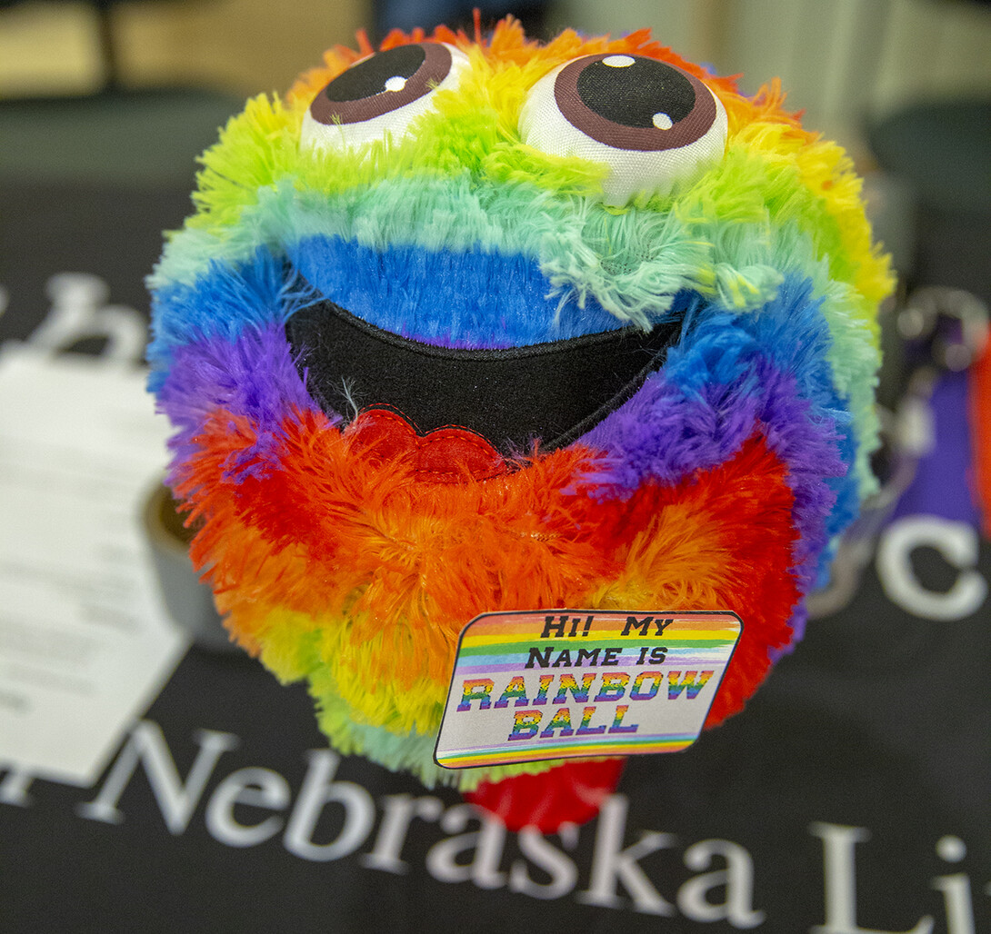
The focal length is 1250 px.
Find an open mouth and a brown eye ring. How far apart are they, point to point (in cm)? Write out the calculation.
Open mouth: at (475, 376), depth ≈ 34.9 cm
Brown eye ring: at (634, 101), depth ≈ 34.1 cm
Difference across the image ≈ 8.6 cm
Depth difference = 34.9 - 34.1 = 0.8 cm
Straight-line distance = sqrt(difference across the image^2 + depth difference^2) = sqrt(8.6^2 + 0.8^2) = 8.6 cm
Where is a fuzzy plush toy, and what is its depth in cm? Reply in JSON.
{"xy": [511, 371], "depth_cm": 34.8}
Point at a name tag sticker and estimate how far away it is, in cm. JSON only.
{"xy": [583, 684], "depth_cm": 35.9}
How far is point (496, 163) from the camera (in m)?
0.334
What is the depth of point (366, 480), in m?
0.343
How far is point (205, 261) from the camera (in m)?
0.373
